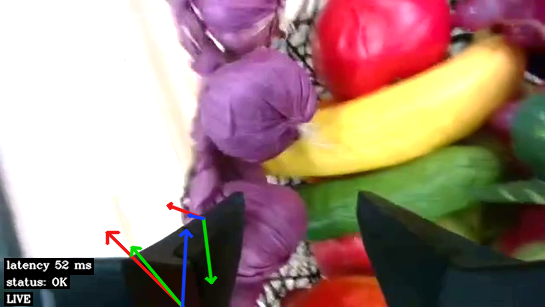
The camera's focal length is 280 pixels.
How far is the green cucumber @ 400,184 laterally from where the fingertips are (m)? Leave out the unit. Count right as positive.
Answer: +0.055
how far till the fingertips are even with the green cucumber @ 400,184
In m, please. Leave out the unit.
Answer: 0.033
